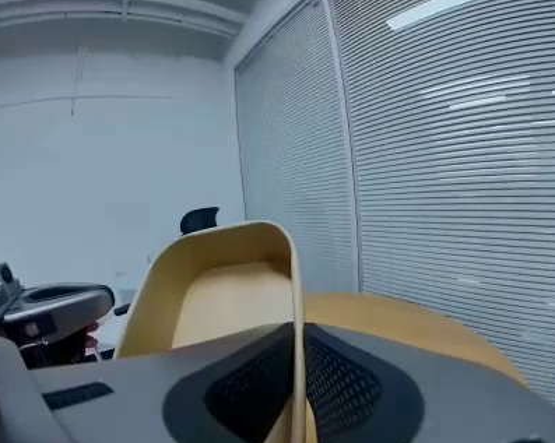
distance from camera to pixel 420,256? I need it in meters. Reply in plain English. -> In camera coordinates, pixel 420,256 has a depth of 0.639 meters.
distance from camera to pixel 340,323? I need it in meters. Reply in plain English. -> In camera coordinates, pixel 340,323 has a depth of 0.575 meters.
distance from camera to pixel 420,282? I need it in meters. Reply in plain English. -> In camera coordinates, pixel 420,282 has a depth of 0.648 meters.
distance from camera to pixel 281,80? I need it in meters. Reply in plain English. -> In camera coordinates, pixel 281,80 has a depth of 1.100 meters.
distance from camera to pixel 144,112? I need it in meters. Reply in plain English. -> In camera coordinates, pixel 144,112 has a depth of 1.400 meters.
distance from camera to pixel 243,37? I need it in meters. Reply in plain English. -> In camera coordinates, pixel 243,37 has a depth of 1.334 meters.
